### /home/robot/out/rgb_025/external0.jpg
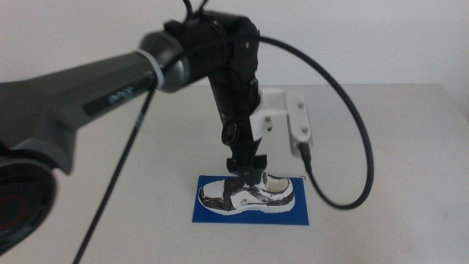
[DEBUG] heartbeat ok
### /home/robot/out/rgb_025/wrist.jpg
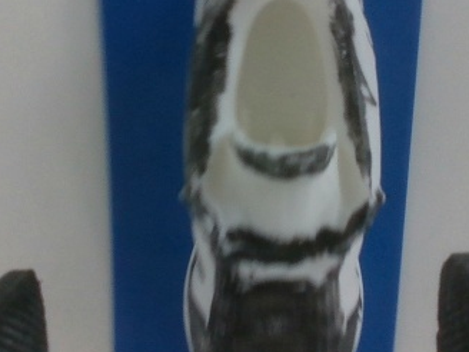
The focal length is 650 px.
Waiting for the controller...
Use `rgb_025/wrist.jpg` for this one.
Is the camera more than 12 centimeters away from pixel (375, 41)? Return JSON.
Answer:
{"estimate": true}
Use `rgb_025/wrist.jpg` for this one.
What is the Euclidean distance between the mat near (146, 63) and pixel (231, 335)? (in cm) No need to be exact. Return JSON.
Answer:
{"estimate_cm": 10}
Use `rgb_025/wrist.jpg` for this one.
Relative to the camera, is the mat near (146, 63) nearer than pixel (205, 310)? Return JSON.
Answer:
{"estimate": false}
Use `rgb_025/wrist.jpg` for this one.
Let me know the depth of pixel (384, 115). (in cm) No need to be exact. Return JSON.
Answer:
{"estimate_cm": 21}
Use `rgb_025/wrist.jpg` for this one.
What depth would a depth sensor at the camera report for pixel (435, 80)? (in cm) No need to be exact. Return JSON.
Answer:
{"estimate_cm": 20}
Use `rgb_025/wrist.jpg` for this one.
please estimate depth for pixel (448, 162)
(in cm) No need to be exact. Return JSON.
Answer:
{"estimate_cm": 21}
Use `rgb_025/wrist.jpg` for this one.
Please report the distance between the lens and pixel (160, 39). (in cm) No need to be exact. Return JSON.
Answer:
{"estimate_cm": 21}
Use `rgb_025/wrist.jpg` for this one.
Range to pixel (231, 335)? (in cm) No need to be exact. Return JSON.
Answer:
{"estimate_cm": 15}
